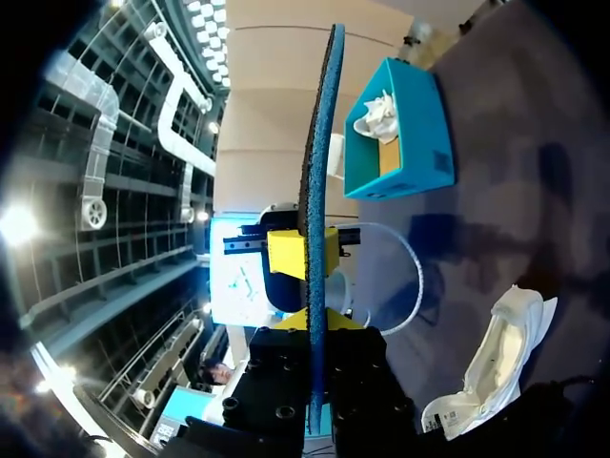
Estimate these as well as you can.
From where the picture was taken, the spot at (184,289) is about 500 cm away.
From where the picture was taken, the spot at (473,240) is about 29 cm away.
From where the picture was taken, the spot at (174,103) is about 272 cm away.
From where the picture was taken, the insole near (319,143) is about 7 cm away.
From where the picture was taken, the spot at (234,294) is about 172 cm away.
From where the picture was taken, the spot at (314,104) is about 187 cm away.
